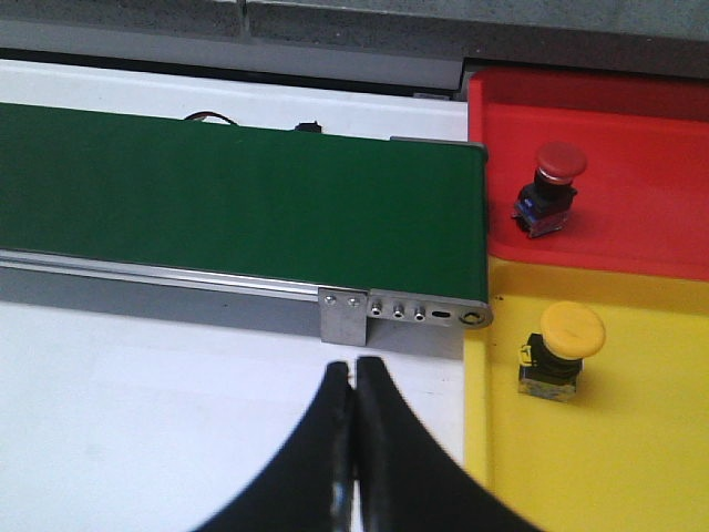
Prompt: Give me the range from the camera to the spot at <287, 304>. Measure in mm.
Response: About 427 mm

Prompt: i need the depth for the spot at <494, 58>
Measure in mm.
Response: About 532 mm

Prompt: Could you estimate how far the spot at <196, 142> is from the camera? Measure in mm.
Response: About 438 mm

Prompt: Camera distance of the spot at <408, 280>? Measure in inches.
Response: About 14.0 in

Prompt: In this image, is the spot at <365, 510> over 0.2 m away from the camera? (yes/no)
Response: No

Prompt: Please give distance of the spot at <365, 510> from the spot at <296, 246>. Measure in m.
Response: About 0.288 m

